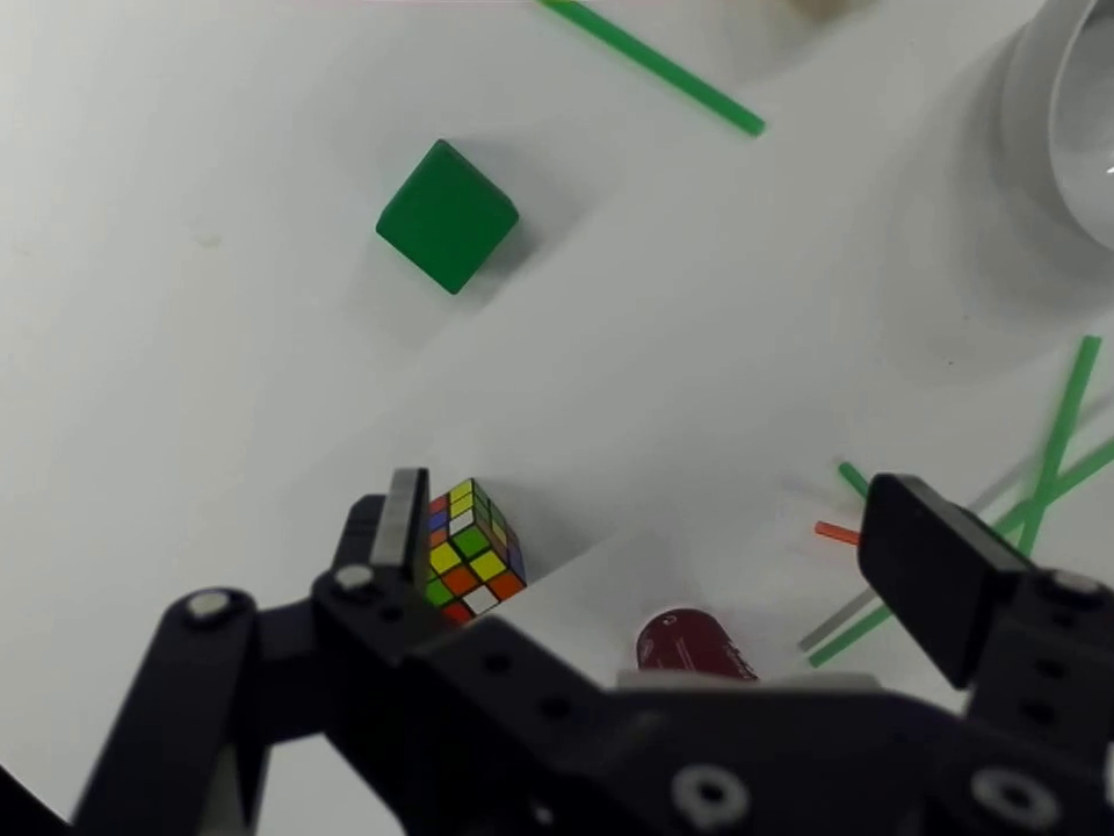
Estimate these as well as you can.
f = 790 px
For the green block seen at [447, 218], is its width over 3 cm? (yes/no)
yes
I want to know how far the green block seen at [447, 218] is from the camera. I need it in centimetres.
36.9 cm
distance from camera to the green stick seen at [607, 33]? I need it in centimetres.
38.6 cm
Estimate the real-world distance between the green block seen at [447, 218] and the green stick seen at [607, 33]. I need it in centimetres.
12.3 cm
